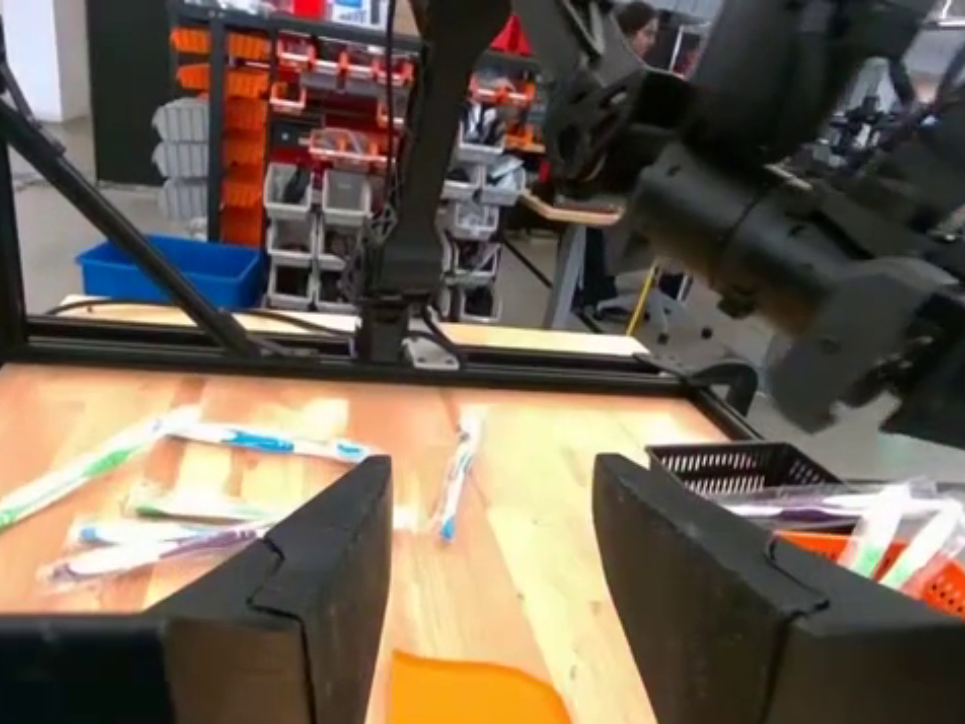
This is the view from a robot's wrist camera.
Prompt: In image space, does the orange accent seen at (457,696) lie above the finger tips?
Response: no

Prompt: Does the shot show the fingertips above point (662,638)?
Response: yes

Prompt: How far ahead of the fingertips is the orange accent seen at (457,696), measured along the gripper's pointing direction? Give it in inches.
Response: 6.8 in

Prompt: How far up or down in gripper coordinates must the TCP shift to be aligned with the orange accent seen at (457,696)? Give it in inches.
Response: 9.3 in down

